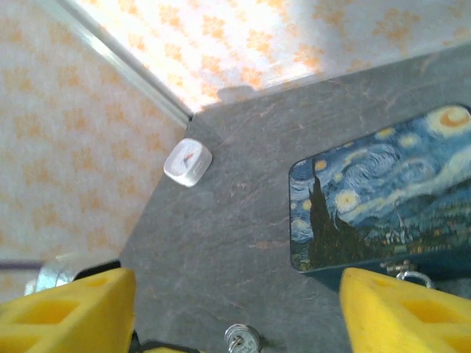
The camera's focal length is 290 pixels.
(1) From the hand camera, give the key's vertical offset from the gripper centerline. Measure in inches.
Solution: Down by 9.0 inches
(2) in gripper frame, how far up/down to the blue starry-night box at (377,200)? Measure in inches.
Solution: Down by 2.2 inches
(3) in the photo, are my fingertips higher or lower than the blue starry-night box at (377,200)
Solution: Lower
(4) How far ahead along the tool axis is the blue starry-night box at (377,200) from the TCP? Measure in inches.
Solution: 5.6 inches
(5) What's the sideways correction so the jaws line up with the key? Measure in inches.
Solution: Right by 0.2 inches
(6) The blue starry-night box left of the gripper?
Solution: No
